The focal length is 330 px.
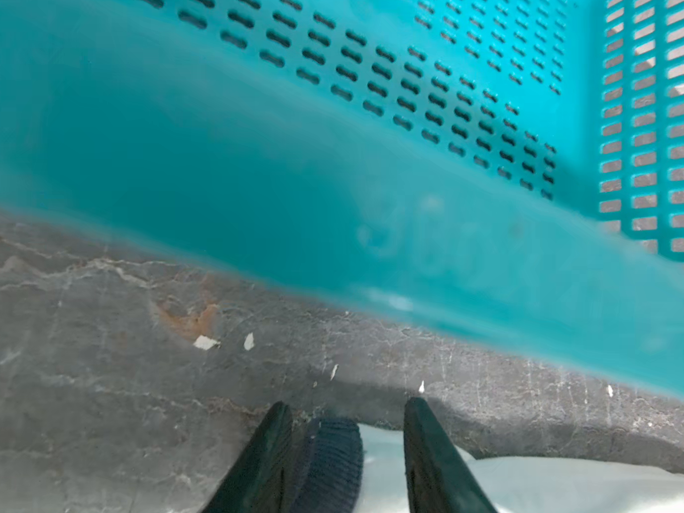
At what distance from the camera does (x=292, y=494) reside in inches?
5.06

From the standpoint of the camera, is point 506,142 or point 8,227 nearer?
point 8,227

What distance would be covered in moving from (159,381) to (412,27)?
0.578 feet

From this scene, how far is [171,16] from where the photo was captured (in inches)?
4.71

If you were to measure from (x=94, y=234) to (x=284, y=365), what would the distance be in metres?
0.07

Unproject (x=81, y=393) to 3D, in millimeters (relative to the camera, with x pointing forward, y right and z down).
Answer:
(103, -78, 38)

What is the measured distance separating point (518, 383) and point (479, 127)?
0.390ft

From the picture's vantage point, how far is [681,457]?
0.631 feet

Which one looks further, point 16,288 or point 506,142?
point 506,142

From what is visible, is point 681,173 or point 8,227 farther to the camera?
point 681,173

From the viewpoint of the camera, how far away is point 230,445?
115mm

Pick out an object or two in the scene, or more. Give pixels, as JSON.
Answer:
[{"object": "teal basket", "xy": [337, 199]}]

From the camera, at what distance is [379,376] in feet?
0.45

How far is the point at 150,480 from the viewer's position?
10.6cm

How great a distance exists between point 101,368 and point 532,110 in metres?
0.22

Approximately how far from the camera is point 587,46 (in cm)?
19.9

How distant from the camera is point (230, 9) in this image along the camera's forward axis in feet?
0.42

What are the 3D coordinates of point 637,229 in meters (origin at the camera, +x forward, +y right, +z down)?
(0.154, 0.140, -0.012)
